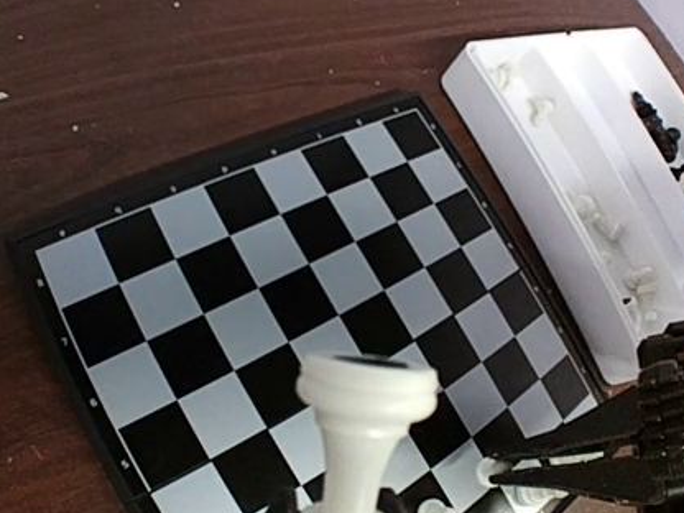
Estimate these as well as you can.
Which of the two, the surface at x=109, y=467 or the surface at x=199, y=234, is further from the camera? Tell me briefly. The surface at x=199, y=234, I'd say.
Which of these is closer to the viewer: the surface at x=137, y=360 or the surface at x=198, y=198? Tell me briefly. Looks like the surface at x=137, y=360.
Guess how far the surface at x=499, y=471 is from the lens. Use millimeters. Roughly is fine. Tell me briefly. 240 mm or so.
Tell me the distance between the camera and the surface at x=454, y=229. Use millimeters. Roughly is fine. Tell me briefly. Its depth is about 338 mm.
